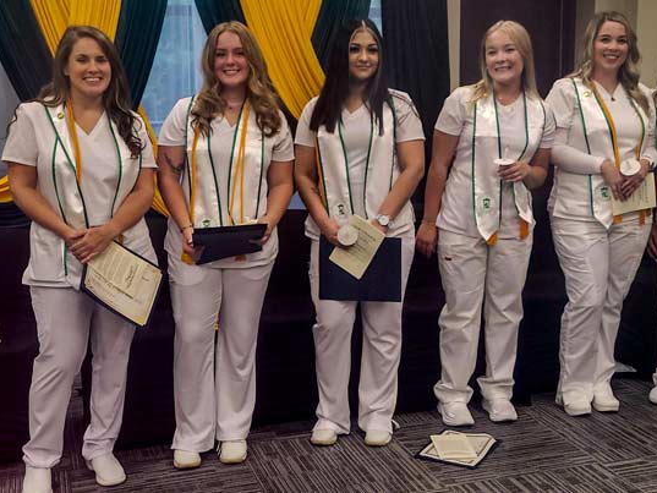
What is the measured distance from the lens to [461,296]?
3.26 m

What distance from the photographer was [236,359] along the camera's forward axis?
9.78 feet

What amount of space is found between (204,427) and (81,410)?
2.72ft

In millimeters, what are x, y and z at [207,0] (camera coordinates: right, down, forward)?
(-644, -1309, 4629)

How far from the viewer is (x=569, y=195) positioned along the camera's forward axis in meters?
3.32

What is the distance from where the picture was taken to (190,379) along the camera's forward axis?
2.95 m

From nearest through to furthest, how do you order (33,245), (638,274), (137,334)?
(33,245) < (137,334) < (638,274)

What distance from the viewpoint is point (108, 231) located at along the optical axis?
2623mm

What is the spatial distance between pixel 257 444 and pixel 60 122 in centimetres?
136

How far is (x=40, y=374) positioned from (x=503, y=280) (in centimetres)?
167

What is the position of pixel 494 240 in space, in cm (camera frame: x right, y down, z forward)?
(62, -2, 319)

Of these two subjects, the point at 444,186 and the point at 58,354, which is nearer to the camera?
the point at 58,354

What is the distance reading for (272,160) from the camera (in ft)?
9.66

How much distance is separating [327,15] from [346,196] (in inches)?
85.3

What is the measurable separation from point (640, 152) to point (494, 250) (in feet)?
2.30

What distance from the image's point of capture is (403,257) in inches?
122

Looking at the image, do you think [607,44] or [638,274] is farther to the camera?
[638,274]

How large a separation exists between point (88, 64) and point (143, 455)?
4.58ft

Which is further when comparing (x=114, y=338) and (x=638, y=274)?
(x=638, y=274)

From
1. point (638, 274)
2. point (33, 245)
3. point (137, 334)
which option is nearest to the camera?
point (33, 245)

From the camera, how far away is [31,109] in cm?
257

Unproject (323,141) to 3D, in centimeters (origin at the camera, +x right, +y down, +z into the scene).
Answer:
(-2, -36, 299)

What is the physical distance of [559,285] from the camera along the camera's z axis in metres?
3.76
